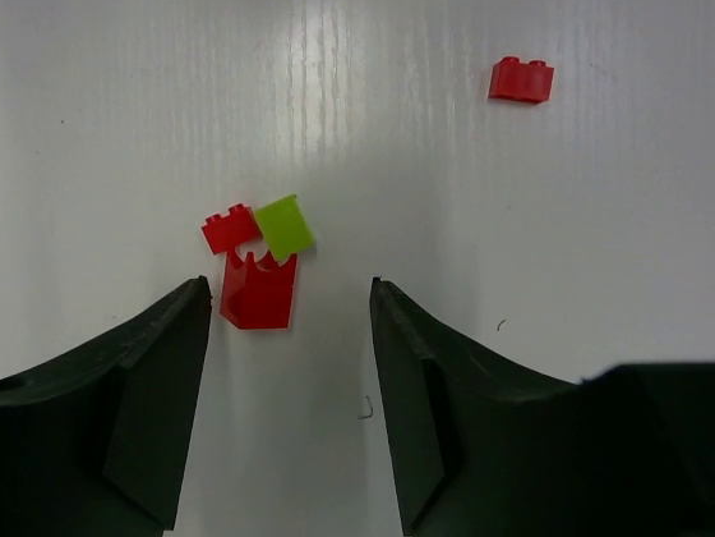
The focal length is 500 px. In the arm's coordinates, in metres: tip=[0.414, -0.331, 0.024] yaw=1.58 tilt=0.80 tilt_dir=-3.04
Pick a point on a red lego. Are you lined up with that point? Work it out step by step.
Red lego: at (517, 81)
Going straight down, the gripper lands at: (288, 294)
Offset right in the picture ≈ 0.069 m
Offset up in the picture ≈ 0.062 m
Picture right, in the arm's axes = (cos(yaw), sin(yaw)) = (cos(1.58), sin(1.58)) = (-0.009, 1.000)
Picture up, in the arm's axes = (-sin(yaw), cos(yaw)) = (-1.000, -0.009)
Move = offset right · picture right + offset up · picture up = 0.069 · (-0.009, 1.000) + 0.062 · (-1.000, -0.009) = (-0.063, 0.068) m
New position = tip + move = (0.414, -0.331) + (-0.063, 0.068) = (0.351, -0.263) m
Length of the move = √((-0.063)² + 0.068²) = 0.093 m
Lined up (within 0.02 m)? 0.093 ≥ 0.02, so no
